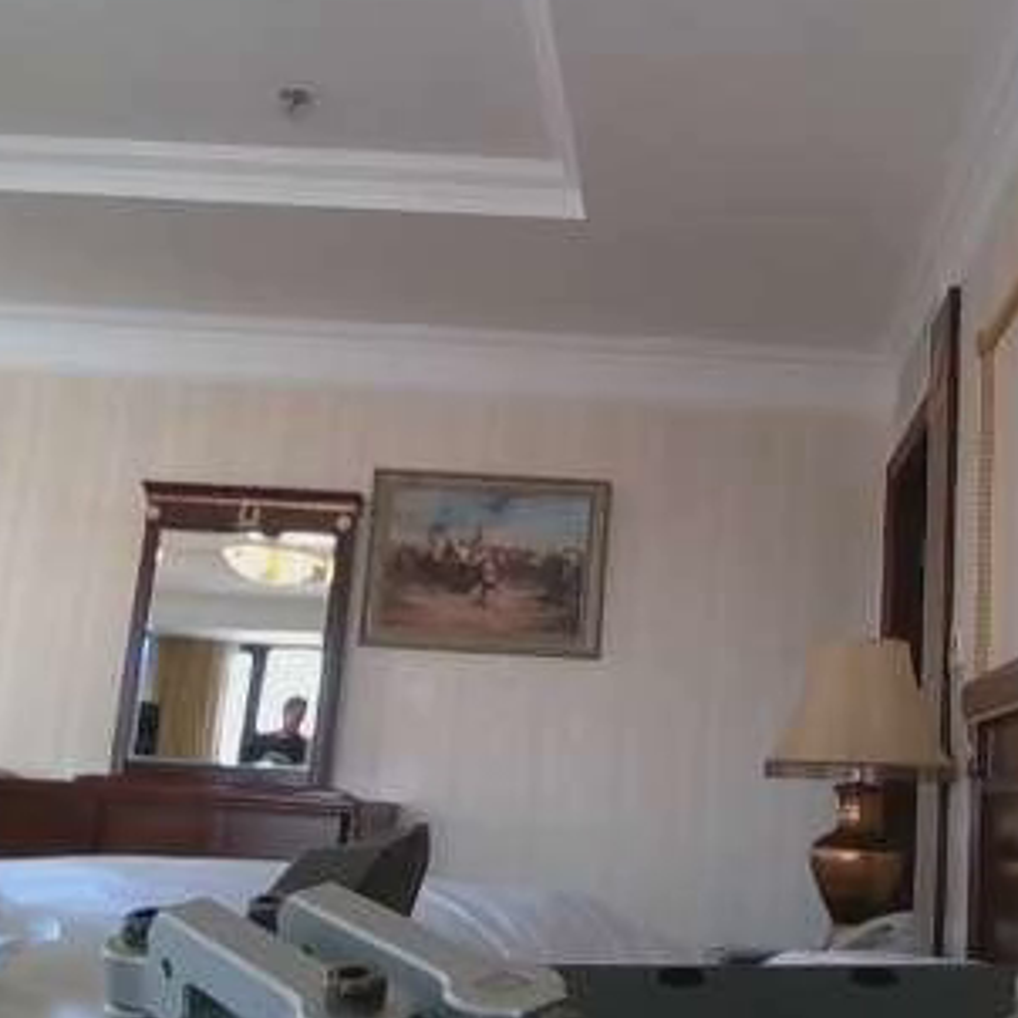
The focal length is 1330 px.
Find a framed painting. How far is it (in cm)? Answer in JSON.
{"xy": [483, 564], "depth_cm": 439.9}
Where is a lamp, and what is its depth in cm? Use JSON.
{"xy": [857, 733], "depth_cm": 290.4}
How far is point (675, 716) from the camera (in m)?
4.303
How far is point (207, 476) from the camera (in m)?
4.473
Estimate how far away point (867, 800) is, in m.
2.974
